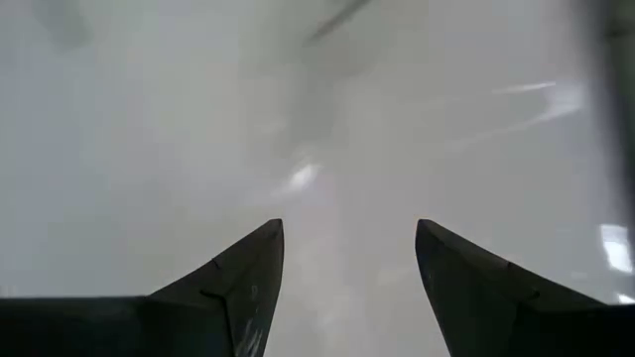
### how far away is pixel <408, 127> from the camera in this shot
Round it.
About 0.32 m.

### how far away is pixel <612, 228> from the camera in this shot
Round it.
About 0.42 m.

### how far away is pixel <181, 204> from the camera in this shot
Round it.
About 0.25 m.

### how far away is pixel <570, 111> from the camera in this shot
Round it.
About 0.40 m.

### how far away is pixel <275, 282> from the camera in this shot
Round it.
About 0.09 m.

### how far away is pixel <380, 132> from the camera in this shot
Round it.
About 0.31 m.

